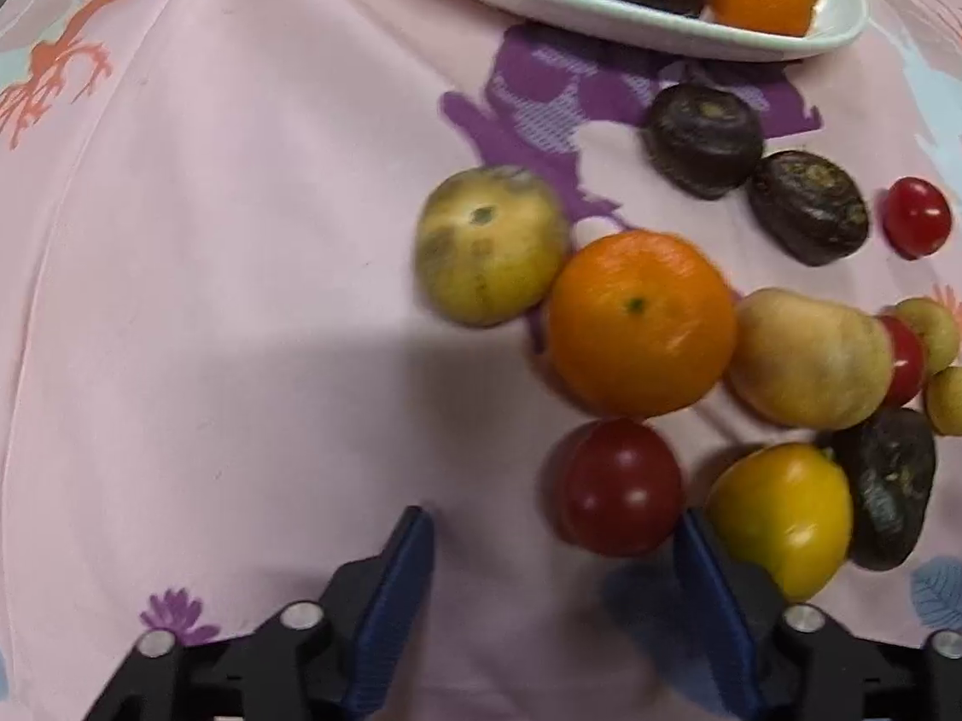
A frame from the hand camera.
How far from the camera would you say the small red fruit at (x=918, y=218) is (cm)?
Maybe 15.9 cm.
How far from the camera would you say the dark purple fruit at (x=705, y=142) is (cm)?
Maybe 14.3 cm.
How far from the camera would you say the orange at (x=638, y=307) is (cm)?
Maybe 10.9 cm.
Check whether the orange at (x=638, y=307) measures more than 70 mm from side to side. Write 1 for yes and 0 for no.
0
